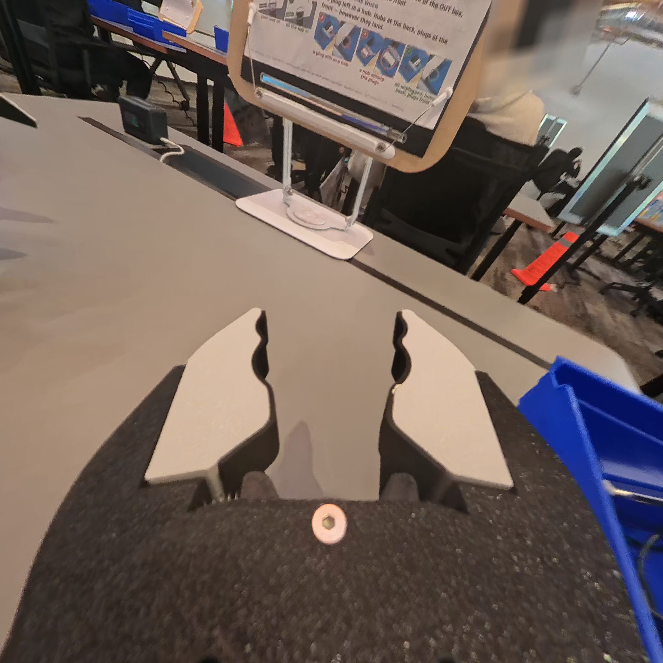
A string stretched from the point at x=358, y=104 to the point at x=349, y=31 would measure 7.2 centimetres.
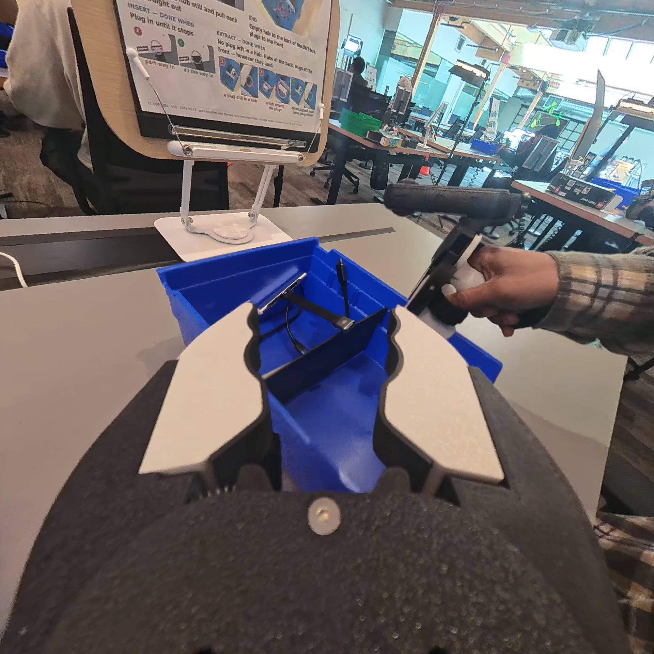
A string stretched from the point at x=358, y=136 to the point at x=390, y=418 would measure 266.2 centimetres.
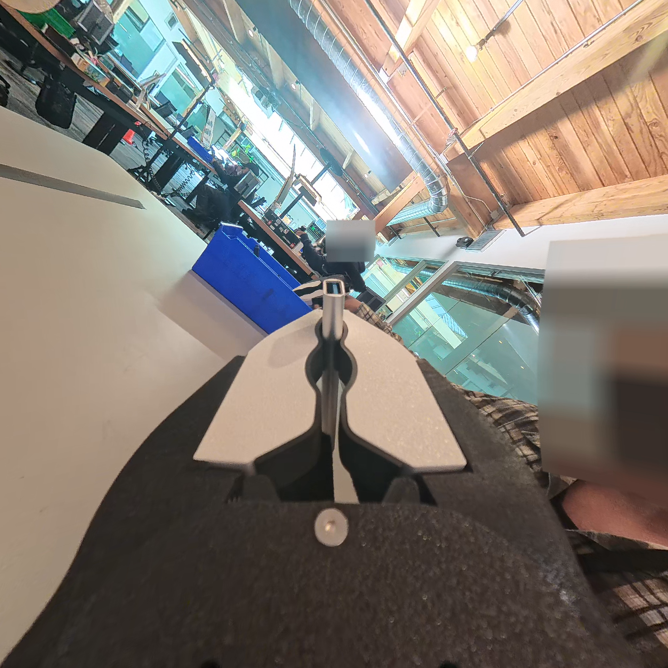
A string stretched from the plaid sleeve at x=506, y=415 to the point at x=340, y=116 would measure 457.6 centimetres.
